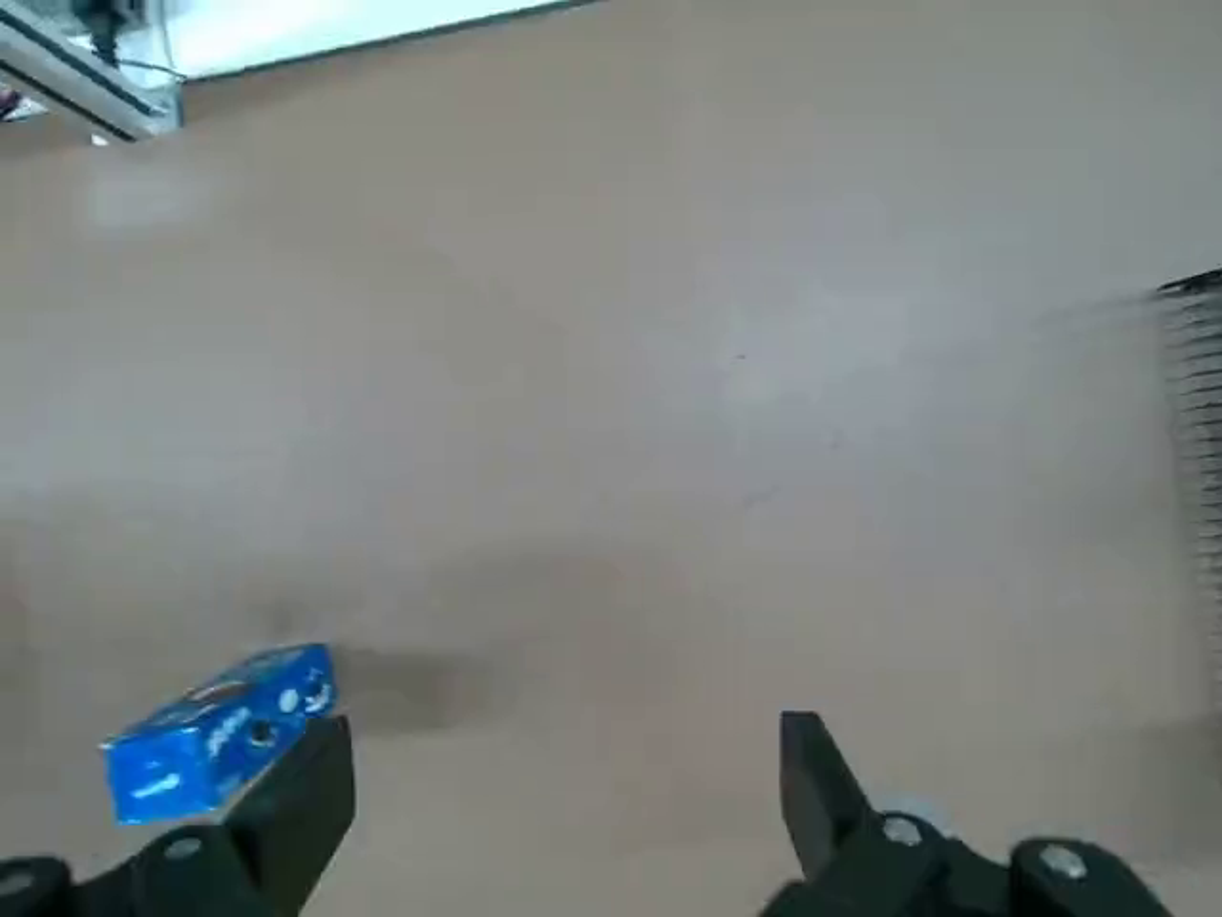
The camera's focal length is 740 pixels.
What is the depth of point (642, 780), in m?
0.602
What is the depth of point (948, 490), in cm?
58.0
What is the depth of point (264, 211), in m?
0.608
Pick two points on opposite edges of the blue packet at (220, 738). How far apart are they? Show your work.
Physical size ≈ 17.8 cm
Edge pixels: (114, 801), (333, 673)
Size in pixels = sqrt((333 - 114)^2 + (801 - 673)^2) = 254 px
